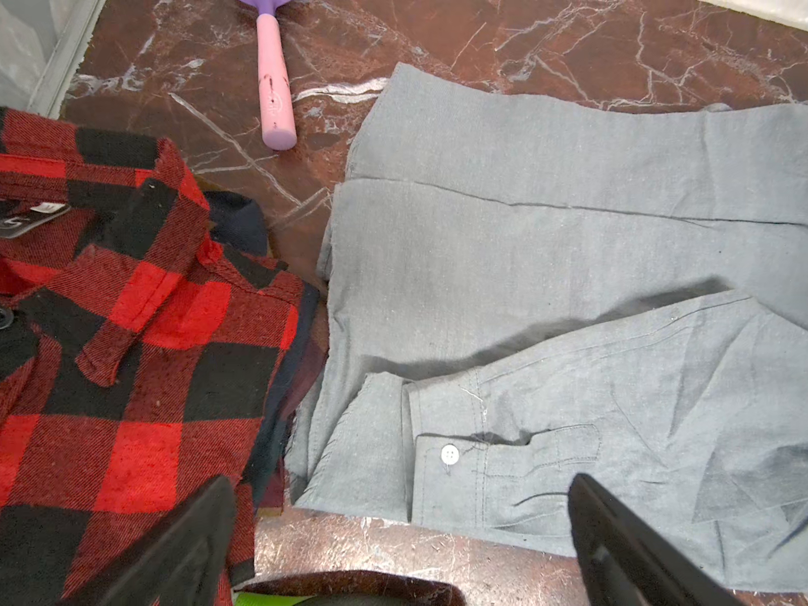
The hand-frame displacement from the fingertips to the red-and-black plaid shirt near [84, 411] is 15.6 cm left, 3.4 cm down and 6.9 cm forward.
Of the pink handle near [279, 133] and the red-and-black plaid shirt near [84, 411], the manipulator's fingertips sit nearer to the red-and-black plaid shirt.
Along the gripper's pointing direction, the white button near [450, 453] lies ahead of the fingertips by 10.4 cm.
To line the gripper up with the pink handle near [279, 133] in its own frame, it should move 9.0 cm left and 7.9 cm up.
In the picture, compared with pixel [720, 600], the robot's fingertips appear higher.
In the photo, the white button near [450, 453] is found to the right of the gripper.
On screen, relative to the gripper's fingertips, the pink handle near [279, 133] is higher.
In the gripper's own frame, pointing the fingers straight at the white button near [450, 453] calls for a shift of 3.7 cm right and 10.5 cm down.
